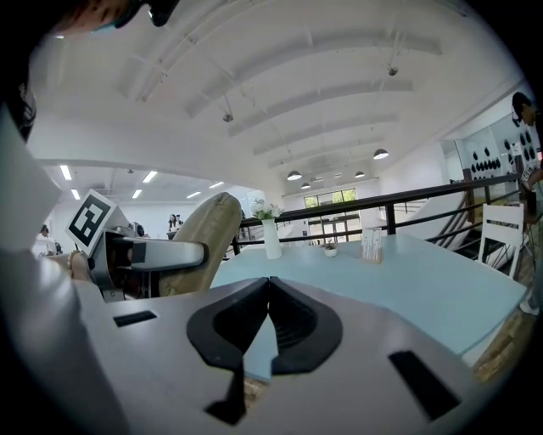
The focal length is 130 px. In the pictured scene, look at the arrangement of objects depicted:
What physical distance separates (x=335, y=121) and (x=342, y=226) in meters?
5.18

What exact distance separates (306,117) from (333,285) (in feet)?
14.53

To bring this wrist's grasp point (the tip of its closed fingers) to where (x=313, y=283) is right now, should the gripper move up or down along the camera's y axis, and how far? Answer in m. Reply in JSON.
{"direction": "down", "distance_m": 0.194}

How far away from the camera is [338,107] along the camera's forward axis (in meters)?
2.79

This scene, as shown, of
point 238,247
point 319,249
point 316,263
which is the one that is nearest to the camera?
point 316,263

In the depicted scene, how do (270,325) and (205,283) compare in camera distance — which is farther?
(270,325)

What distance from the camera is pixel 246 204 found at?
19.168 feet

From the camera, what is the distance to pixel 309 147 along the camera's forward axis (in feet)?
15.82

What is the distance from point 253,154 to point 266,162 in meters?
0.94

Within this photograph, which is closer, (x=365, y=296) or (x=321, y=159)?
(x=365, y=296)

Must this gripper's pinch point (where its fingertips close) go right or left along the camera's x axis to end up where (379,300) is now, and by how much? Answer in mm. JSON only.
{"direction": "right", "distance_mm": 298}

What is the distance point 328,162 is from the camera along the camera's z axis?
5.88 m

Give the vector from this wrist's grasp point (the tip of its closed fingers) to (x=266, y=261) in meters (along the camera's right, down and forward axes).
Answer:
(-0.019, 0.215, 0.619)

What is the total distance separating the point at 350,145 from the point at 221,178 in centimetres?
520.9

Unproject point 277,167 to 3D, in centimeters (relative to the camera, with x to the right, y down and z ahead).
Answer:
(32.2, -235.8, 611.1)

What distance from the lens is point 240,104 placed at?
2.52 m

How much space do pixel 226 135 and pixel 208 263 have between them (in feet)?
14.67

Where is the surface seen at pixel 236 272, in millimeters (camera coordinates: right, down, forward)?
(-183, 296, 625)

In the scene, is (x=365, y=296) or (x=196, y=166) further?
(x=196, y=166)

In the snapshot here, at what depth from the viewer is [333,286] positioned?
14.79 inches

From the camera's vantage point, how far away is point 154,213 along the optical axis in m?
4.44

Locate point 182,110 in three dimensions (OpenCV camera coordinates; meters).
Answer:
(-1.973, -2.354, 2.033)

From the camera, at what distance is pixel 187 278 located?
11.1 centimetres

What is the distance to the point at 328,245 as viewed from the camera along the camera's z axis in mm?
600

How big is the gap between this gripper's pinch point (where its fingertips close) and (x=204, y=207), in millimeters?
113

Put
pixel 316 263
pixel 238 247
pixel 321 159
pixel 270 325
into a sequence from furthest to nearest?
pixel 321 159
pixel 238 247
pixel 316 263
pixel 270 325

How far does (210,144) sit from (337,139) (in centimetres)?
456.4
